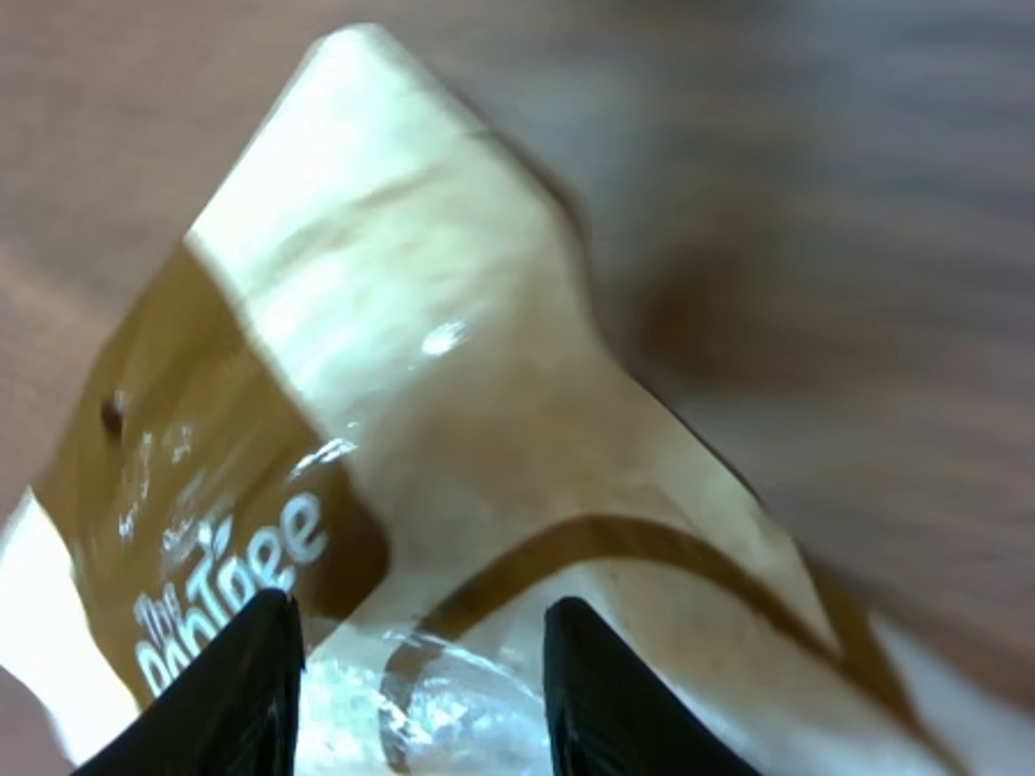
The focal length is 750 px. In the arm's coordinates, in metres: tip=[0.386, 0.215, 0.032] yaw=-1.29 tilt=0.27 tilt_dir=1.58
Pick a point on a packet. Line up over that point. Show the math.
Packet: at (366, 435)
Spot straight below the gripper: (484, 513)
Error right in the picture: about -0.020 m
Error up in the picture: about 0.011 m
Picture right, in the arm's axes = (cos(yaw), sin(yaw)) = (cos(-1.29), sin(-1.29)) = (0.277, -0.961)
Picture up, in the arm's axes = (-sin(yaw), cos(yaw)) = (0.961, 0.277)
Move = error right * picture right + error up * picture up = -0.020 * (0.277, -0.961) + 0.011 * (0.961, 0.277) = (0.005, 0.022) m
New position = tip + move = (0.386, 0.215) + (0.005, 0.022) = (0.391, 0.237) m
Length of the move = sqrt(0.005^2 + 0.022^2) = 0.023 m
Lined up before moving (within 0.02 m)? 0.023 >= 0.02, so no
